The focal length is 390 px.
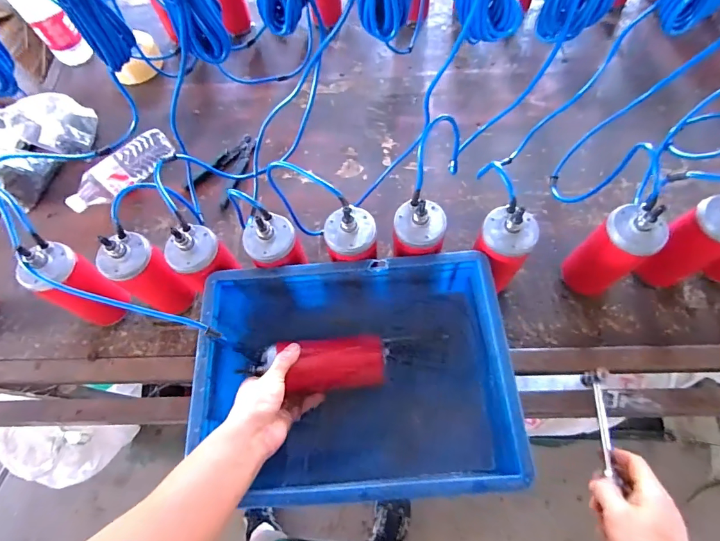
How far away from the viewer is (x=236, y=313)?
22.62 inches

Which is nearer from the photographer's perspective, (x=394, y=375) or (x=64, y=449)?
(x=394, y=375)

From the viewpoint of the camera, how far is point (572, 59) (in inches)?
35.66

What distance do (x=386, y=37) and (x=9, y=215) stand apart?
0.550 meters

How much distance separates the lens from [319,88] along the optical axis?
0.909 m

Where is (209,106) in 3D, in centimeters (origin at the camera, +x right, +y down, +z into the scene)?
(-34.6, -37.7, 90.4)

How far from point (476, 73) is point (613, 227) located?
21.06 inches

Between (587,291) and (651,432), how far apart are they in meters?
0.946

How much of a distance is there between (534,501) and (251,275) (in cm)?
117.2

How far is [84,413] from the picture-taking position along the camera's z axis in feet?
2.101

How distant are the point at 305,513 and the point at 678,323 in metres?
1.113

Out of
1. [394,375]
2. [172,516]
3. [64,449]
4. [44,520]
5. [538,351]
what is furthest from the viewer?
[44,520]

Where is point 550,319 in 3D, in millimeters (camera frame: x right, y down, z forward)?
(320, 82, 660)

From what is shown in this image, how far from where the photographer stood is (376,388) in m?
0.566

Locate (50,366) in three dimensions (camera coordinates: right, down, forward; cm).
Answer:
(-52.6, 16.4, 66.9)

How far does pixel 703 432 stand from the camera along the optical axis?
3.759 ft

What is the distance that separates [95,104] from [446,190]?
77.9 cm

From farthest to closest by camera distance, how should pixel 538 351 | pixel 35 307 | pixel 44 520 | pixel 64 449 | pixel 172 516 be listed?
1. pixel 44 520
2. pixel 64 449
3. pixel 35 307
4. pixel 538 351
5. pixel 172 516

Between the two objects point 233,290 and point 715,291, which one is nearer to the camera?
point 233,290

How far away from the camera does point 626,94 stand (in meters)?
0.816

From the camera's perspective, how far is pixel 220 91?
897mm

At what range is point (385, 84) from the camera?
894mm

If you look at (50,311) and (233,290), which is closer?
(233,290)
